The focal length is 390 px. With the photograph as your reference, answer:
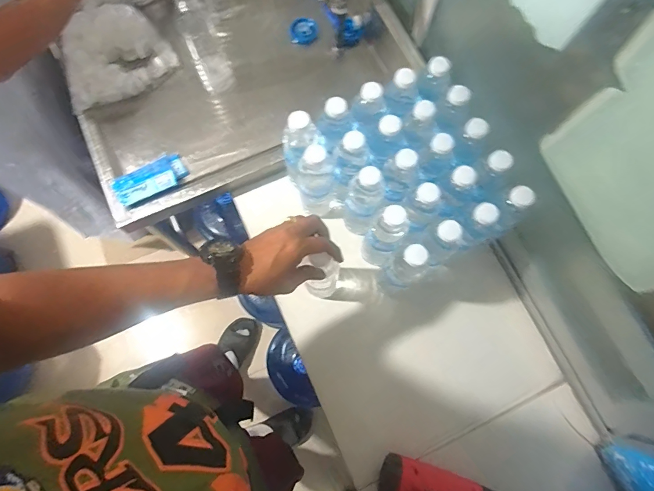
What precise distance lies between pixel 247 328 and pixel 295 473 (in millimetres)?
740

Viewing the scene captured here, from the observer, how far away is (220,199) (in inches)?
48.55

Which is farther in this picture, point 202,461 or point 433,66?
point 433,66

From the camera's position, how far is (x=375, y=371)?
2.379ft

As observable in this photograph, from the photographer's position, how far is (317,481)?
142.9 centimetres

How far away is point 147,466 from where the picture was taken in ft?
1.096

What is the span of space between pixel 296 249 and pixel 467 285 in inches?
15.82

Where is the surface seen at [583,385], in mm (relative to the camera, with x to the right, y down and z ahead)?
(458, 250, 702)

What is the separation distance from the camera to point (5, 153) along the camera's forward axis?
2.942 feet

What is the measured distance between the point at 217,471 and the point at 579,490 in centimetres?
65.2

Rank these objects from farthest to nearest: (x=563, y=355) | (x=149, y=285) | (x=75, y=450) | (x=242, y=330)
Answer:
1. (x=242, y=330)
2. (x=563, y=355)
3. (x=149, y=285)
4. (x=75, y=450)

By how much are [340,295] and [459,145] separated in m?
0.334

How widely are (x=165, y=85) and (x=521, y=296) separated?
2.705 ft

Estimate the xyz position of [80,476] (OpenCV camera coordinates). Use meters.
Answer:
(-0.173, 0.162, 0.276)

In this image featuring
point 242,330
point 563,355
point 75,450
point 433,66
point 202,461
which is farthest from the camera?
point 242,330

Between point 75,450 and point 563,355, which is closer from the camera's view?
point 75,450

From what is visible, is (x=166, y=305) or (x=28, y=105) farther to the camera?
(x=28, y=105)

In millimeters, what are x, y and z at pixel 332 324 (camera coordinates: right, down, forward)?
(11, 146, 723)

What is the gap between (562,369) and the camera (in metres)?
0.723

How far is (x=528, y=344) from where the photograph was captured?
735 mm

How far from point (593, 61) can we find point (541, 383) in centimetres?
55.6

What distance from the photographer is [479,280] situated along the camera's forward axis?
2.445ft

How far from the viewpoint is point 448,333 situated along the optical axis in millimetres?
742
